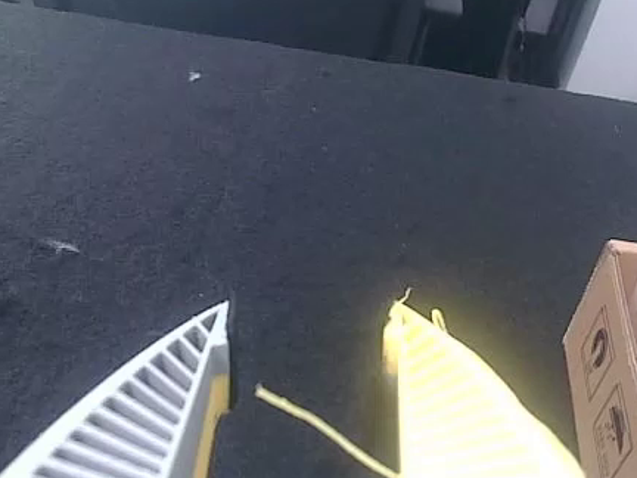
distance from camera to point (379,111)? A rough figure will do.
~37 cm.
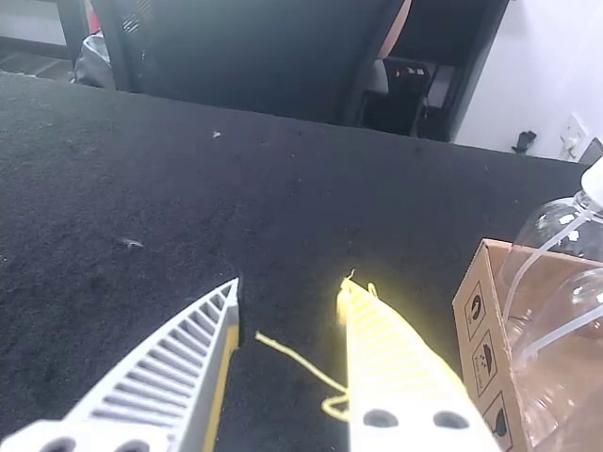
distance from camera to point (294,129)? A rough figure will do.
~40 cm.
